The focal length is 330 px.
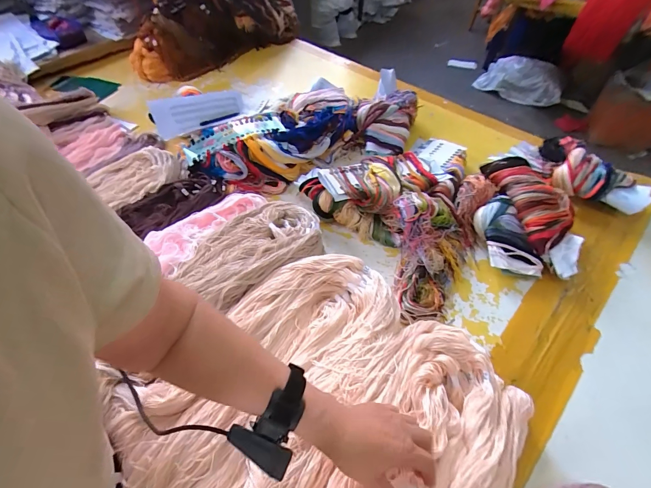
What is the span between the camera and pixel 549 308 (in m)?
0.622

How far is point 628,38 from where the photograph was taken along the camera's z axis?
1734 millimetres

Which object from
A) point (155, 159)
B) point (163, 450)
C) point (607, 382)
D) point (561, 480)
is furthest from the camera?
point (155, 159)

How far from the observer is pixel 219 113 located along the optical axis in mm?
938

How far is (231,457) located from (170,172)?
629 millimetres

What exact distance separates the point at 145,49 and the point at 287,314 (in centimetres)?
108.3

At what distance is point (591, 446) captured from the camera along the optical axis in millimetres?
500

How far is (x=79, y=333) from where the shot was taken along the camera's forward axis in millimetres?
168

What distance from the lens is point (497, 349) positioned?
579 mm

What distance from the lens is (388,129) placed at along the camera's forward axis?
0.885 m

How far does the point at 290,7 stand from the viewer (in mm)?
1264

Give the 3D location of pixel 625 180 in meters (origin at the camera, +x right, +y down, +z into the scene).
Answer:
(0.690, -0.147, 0.760)

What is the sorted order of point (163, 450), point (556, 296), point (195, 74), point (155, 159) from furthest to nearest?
point (195, 74) > point (155, 159) > point (556, 296) > point (163, 450)

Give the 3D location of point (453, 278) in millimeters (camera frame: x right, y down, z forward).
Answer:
(258, 69, 666)

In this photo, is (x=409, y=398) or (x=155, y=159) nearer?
(x=409, y=398)

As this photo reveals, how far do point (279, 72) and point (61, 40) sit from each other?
2.556 feet

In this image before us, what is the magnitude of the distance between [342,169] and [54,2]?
1.411m

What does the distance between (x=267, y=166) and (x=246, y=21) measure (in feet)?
2.353

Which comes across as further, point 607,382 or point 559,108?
point 559,108

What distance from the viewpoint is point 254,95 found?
1.028 metres

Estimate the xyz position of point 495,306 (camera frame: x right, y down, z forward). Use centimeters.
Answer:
(32.5, 11.9, 63.3)

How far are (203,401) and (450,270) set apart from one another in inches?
19.83

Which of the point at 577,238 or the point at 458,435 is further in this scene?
the point at 577,238
